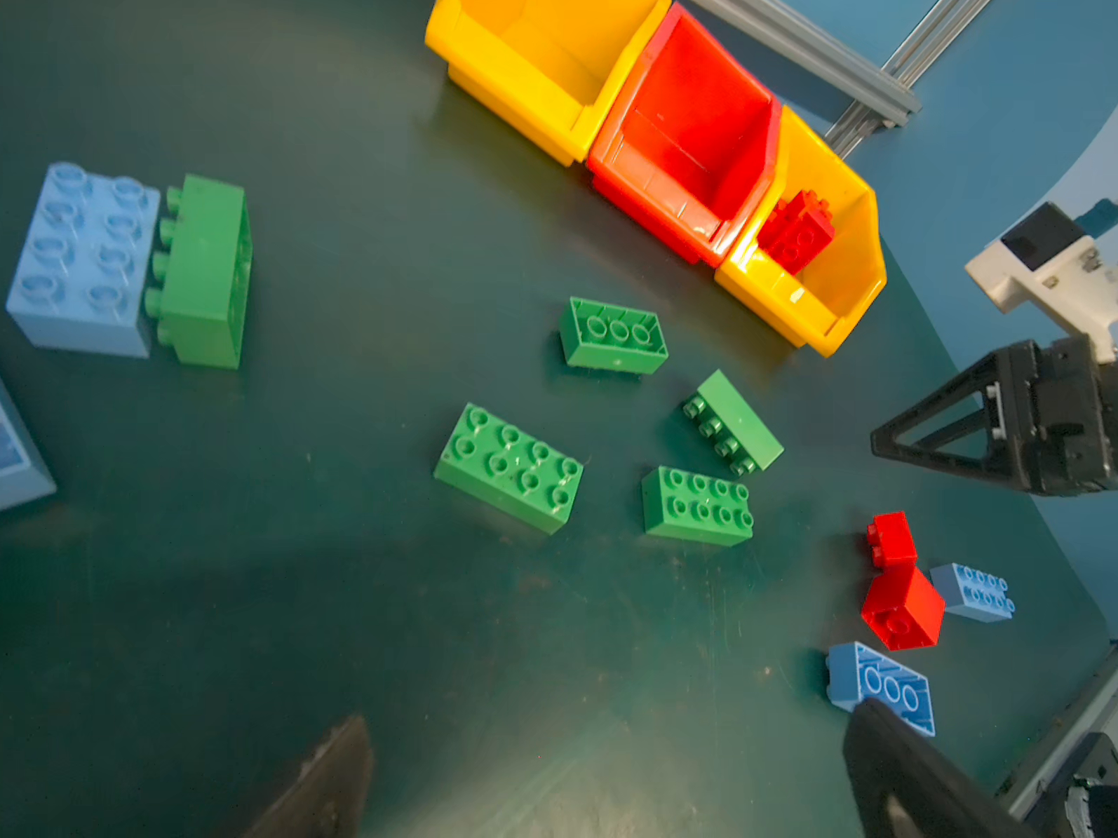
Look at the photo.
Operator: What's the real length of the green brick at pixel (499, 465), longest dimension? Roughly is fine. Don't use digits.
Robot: sixty-two millimetres
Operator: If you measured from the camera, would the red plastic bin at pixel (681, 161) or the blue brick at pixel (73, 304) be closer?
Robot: the blue brick
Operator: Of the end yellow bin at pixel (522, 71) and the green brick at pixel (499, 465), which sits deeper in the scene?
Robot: the end yellow bin
